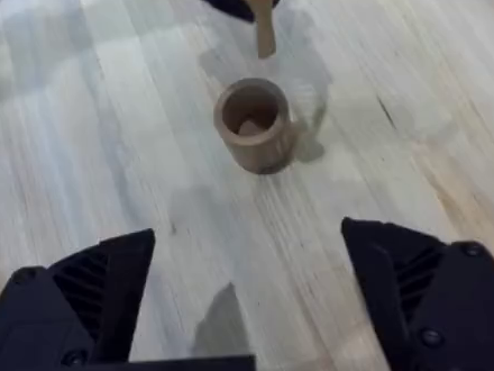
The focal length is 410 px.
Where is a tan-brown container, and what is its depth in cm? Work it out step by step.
Location: (266, 155)
Edges: (233, 84), (282, 165)
Size in the image = √((282 − 233)² + (165 − 84)²) = 95 px
Actual size ≈ 7.9 cm
Depth = focal length × actual size ÷ size in the image = 410 × 7.9 ÷ 95 = 34.1 cm
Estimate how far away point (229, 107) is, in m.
0.327
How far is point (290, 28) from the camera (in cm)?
39.6
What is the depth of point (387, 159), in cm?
34.4
